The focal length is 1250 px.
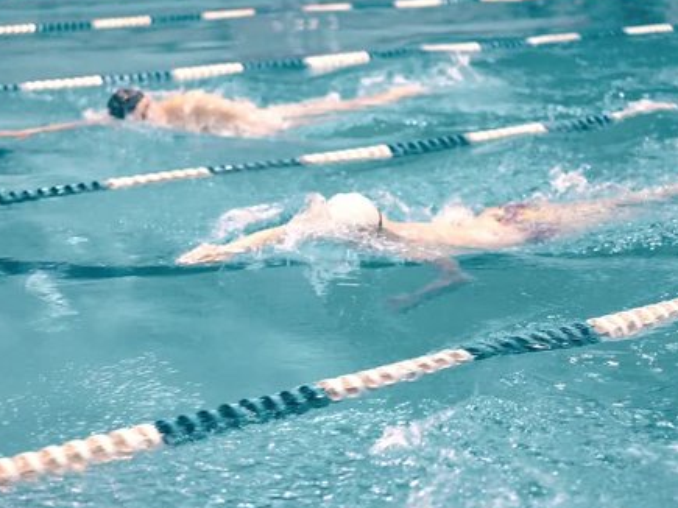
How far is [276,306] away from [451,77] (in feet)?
10.8

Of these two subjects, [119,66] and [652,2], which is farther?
[652,2]

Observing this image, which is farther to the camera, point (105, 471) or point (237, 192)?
point (237, 192)

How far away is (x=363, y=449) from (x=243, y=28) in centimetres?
605

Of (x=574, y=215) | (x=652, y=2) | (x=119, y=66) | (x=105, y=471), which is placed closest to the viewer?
(x=105, y=471)

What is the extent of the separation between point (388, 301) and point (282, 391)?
2.57ft

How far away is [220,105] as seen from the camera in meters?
6.11

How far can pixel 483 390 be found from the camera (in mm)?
3439

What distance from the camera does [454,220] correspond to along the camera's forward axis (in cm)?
485

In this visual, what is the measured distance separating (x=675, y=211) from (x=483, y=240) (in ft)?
2.63

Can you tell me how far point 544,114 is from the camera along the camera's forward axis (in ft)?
21.1

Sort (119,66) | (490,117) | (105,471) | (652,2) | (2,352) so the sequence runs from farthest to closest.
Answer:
1. (652,2)
2. (119,66)
3. (490,117)
4. (2,352)
5. (105,471)

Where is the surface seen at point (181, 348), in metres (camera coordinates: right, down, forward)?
(-0.48, 0.29, 3.83)

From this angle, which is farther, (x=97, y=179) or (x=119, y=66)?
(x=119, y=66)

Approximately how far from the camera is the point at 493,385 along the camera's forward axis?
346 cm

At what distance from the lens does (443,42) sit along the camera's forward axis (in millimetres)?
8021

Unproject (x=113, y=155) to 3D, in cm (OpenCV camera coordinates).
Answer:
(-105, -46, 580)

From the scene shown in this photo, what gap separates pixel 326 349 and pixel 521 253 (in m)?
1.03

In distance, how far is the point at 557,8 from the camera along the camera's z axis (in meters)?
9.24

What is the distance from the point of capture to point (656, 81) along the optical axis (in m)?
7.03

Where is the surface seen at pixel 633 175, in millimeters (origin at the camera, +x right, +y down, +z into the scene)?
(1276, -341, 5411)

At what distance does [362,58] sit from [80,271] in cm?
356

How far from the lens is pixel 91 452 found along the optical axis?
310cm
